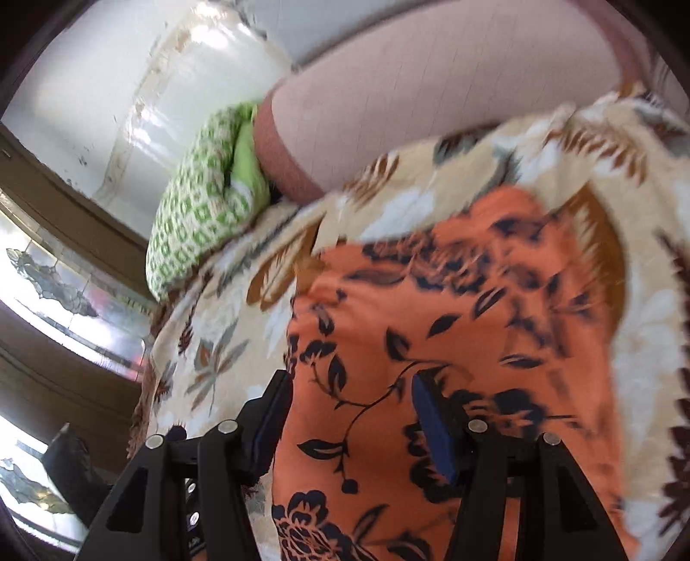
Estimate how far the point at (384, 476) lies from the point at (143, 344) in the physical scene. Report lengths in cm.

About 116 cm.

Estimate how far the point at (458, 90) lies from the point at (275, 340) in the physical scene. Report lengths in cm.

About 43 cm.

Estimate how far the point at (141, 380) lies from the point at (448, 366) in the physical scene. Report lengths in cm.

About 118 cm.

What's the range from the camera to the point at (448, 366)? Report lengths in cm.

That's 15 cm.

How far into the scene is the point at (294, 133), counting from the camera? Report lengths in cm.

38 cm.

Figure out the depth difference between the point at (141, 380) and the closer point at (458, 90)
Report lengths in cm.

Just about 55 cm.

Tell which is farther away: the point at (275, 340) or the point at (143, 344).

That would be the point at (143, 344).

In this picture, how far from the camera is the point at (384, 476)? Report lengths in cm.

Close to 13 cm.

